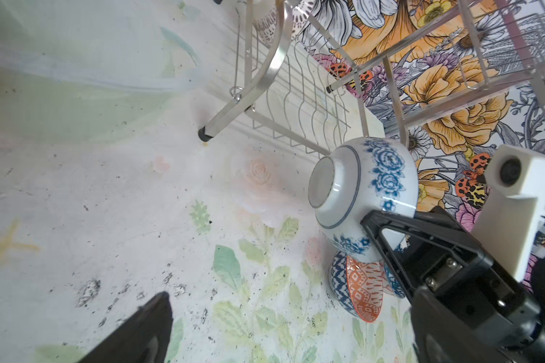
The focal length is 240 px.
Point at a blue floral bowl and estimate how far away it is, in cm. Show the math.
Pixel: (363, 179)
Endpoints: (328, 238), (399, 143)
Size in pixels = √((399 − 328)² + (238 − 143)²) = 119 px
Real size ≈ 10.1 cm
Distance from the camera = focal length × real size ÷ size in pixels = 240 × 10.1 ÷ 119 = 20.4 cm
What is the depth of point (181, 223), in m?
0.25
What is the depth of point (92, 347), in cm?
18.0
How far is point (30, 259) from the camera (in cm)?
16.9
